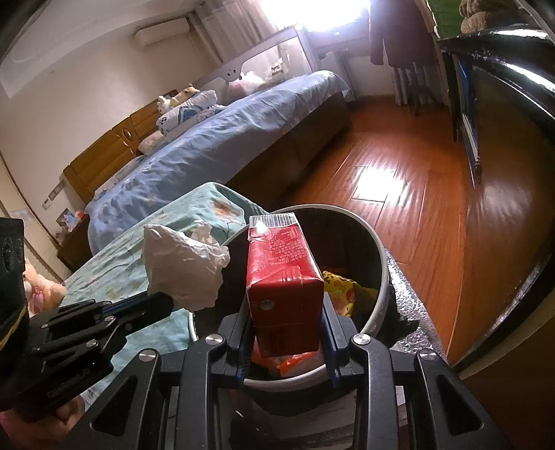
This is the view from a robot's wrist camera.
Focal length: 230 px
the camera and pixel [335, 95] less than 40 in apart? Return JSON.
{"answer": false}
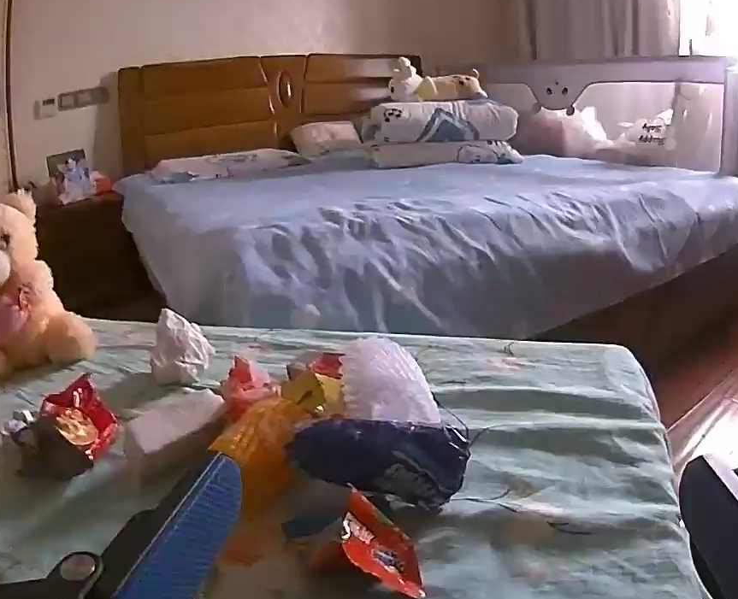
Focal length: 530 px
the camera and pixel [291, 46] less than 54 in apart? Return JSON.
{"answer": false}
